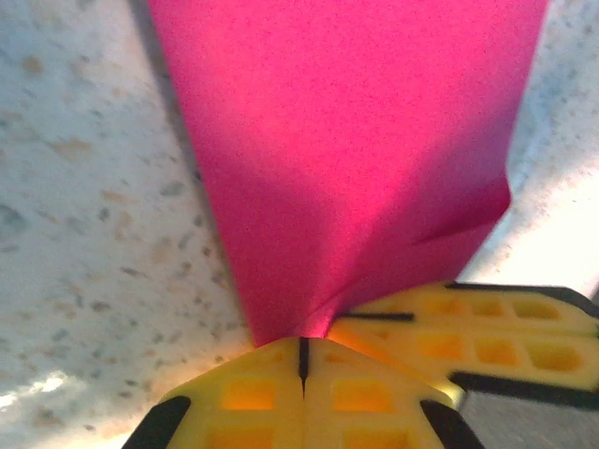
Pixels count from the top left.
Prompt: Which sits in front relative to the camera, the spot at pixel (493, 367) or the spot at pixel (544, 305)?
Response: The spot at pixel (493, 367).

